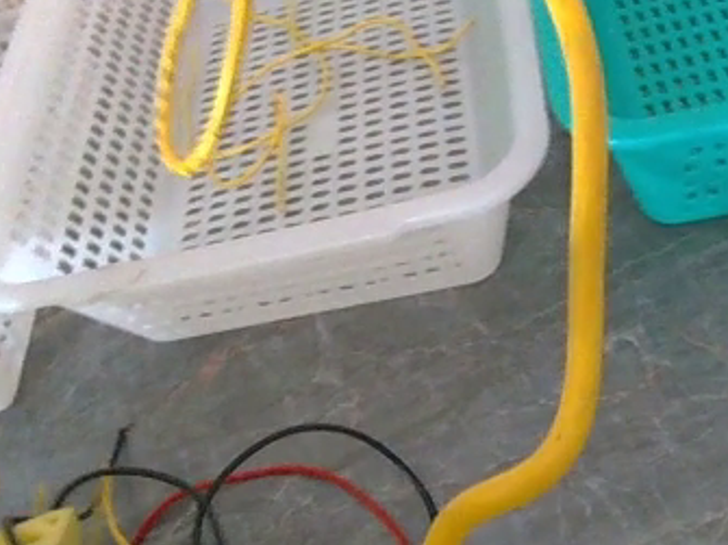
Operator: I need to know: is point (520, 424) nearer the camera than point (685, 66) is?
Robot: Yes.
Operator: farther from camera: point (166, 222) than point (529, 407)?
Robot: Yes.
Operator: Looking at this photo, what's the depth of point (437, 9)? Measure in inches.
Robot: 21.4 inches.
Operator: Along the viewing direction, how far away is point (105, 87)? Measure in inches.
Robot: 19.8 inches.
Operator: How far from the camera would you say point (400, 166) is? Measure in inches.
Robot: 18.8 inches.
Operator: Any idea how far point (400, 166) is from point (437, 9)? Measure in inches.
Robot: 5.1 inches.
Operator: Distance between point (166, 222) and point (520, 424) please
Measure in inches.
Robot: 9.6 inches.
